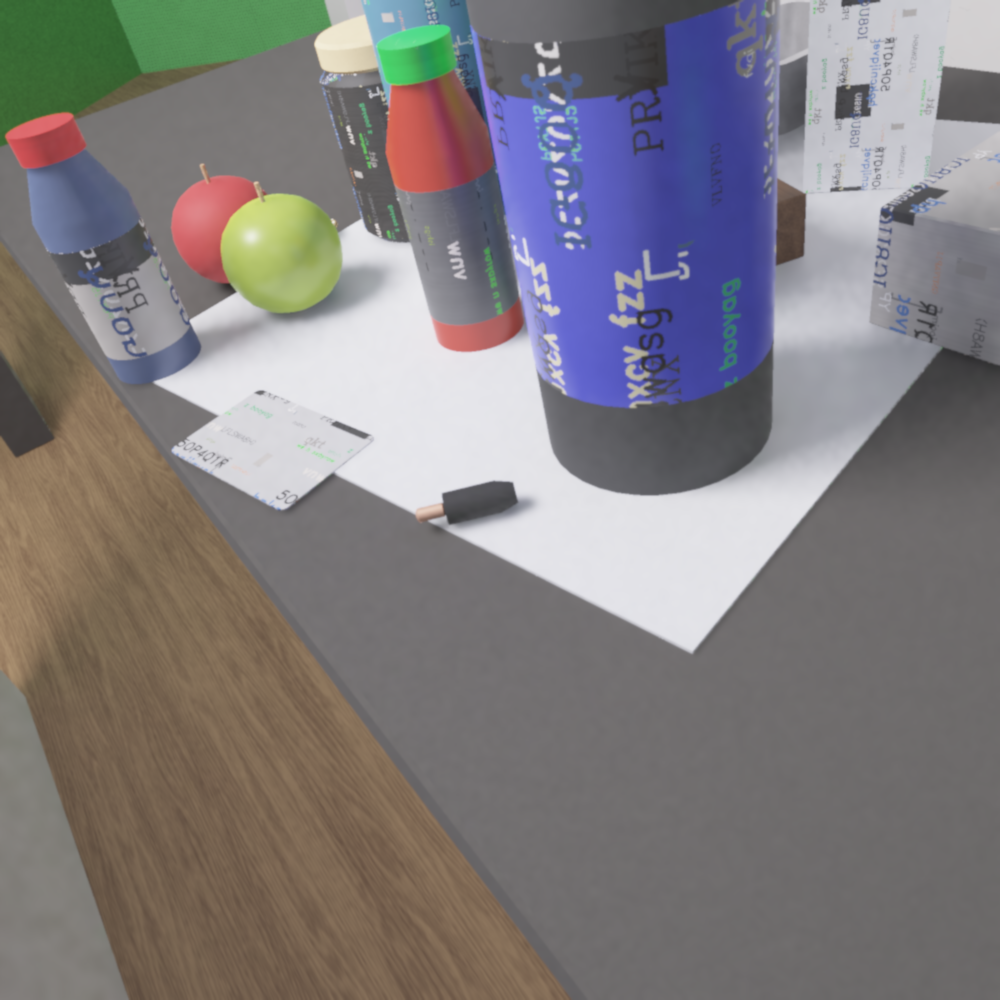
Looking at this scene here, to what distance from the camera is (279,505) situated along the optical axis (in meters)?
0.357

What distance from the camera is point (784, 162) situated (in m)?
0.515

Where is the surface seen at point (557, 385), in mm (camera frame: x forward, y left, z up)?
(310, -20, 40)

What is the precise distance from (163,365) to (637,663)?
0.310 m

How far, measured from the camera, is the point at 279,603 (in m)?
0.333

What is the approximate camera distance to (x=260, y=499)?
362 millimetres

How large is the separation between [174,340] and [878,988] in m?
0.409

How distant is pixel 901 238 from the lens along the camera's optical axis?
34.2cm

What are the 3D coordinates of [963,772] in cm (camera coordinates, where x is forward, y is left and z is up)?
(22.3, -11.8, -6.9)

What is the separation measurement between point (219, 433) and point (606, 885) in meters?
0.275

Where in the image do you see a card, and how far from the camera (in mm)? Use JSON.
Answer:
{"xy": [272, 448], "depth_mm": 389}

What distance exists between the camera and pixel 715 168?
0.805 ft

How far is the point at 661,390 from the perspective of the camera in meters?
0.289

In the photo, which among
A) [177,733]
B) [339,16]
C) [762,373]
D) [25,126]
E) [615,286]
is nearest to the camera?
[615,286]

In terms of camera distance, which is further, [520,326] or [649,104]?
[520,326]

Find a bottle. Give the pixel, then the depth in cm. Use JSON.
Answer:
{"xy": [103, 253], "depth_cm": 41.3}

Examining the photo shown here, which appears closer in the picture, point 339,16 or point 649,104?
point 649,104

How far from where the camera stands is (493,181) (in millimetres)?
380

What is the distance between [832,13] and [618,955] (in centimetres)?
42.1
